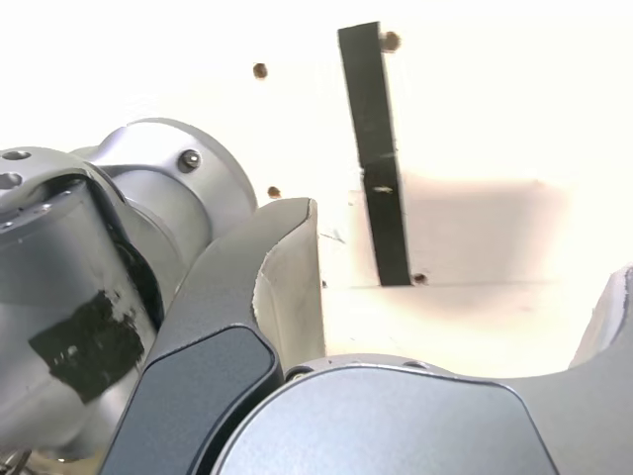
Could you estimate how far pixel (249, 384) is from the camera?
6.3 centimeters
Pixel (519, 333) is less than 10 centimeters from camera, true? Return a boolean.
False
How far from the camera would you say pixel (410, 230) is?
22.2 centimeters
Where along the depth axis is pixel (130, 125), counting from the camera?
21.2 centimeters
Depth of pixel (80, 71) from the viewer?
20.9 centimeters
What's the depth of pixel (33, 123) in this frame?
23.3 centimeters
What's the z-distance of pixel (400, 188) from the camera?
20.9 centimeters
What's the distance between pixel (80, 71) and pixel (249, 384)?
22.0 centimeters
